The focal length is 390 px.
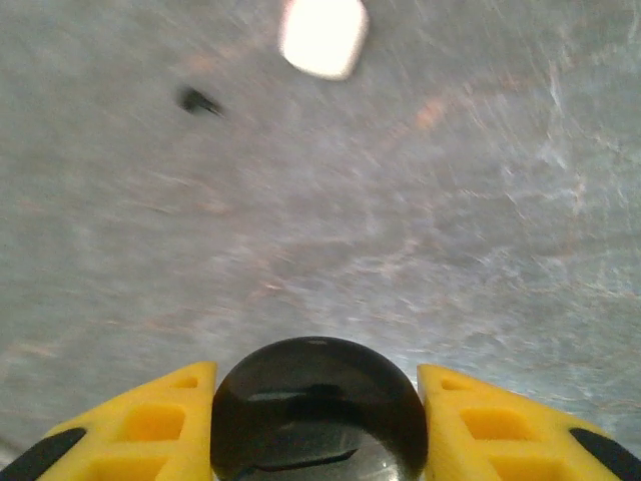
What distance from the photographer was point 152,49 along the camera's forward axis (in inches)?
11.39

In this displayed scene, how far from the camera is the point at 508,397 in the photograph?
7.3cm

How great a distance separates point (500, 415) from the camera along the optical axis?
2.66 inches

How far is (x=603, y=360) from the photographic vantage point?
0.196m

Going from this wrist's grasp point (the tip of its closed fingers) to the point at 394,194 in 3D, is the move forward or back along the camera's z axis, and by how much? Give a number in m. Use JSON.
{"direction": "forward", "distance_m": 0.136}

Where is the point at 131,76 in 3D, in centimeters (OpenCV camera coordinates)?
(-14.9, -12.4, 30.1)

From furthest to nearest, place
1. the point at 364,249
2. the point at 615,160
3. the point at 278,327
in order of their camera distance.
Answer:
the point at 278,327 > the point at 364,249 > the point at 615,160

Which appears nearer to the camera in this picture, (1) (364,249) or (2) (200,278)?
(1) (364,249)

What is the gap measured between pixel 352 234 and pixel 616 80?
15.2 cm

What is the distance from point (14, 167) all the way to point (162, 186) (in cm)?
19.3

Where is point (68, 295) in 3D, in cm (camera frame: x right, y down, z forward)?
(-24.0, 5.4, 36.4)

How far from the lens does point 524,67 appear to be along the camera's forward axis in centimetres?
19.5

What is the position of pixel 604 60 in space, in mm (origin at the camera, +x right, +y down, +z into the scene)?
(131, -83, 182)

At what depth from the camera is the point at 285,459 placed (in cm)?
7.5

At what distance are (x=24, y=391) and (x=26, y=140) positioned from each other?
0.864 ft

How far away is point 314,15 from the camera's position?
214mm

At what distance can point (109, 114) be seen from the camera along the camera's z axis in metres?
0.315

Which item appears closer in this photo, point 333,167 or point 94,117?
point 333,167

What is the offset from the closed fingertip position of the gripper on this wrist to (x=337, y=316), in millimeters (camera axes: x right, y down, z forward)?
(8, 16, 160)

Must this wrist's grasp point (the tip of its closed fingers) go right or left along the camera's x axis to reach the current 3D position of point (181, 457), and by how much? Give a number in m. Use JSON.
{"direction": "left", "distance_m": 0.021}

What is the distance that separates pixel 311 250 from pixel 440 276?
0.082 meters

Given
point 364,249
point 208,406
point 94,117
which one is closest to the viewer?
point 208,406

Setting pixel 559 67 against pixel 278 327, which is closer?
pixel 559 67

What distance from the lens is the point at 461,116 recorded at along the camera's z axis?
210mm

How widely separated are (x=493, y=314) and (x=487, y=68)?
0.131 metres

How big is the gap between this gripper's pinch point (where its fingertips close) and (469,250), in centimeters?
14.9

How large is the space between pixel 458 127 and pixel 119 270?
11.37 inches
